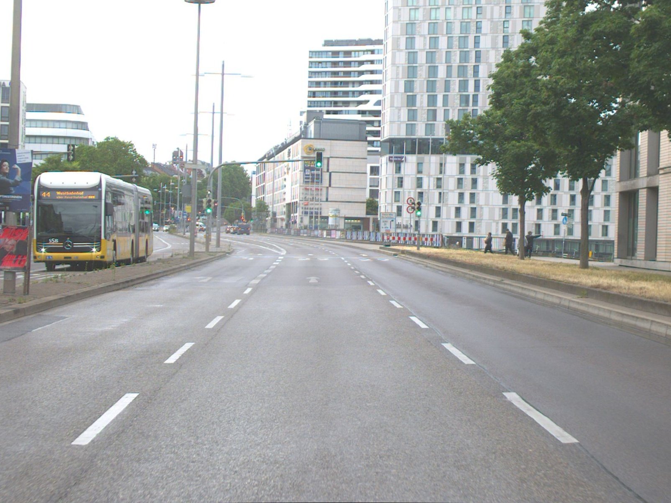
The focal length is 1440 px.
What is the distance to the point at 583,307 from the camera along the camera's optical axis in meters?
28.0

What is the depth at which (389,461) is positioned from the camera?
31.9ft

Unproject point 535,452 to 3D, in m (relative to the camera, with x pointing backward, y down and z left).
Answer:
(-10.07, 1.40, -1.40)

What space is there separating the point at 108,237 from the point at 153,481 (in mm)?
41721

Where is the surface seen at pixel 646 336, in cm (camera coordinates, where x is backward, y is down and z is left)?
(-2225, 131, -481)

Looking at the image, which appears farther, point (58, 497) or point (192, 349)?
point (192, 349)

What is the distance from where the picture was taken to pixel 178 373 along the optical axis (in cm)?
1564

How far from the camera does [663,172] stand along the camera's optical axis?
207 ft

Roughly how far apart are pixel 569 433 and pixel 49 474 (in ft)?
13.3

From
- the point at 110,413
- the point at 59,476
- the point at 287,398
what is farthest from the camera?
the point at 287,398

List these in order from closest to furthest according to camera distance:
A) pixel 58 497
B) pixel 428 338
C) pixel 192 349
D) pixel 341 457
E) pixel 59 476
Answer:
1. pixel 58 497
2. pixel 59 476
3. pixel 341 457
4. pixel 192 349
5. pixel 428 338

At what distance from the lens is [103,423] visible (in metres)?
11.3

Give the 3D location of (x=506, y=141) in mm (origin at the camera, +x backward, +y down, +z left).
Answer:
(-64983, -4948, -7749)

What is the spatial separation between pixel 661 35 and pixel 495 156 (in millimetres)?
34175

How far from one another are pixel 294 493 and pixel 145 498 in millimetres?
868

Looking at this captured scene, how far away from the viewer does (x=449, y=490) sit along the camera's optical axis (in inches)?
344

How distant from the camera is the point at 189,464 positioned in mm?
9483

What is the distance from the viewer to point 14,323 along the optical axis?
2220cm

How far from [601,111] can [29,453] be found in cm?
3936

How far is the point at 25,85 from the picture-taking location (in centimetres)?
2716

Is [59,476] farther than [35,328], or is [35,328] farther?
[35,328]

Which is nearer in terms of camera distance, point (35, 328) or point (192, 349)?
point (192, 349)

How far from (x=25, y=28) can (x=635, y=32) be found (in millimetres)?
15291
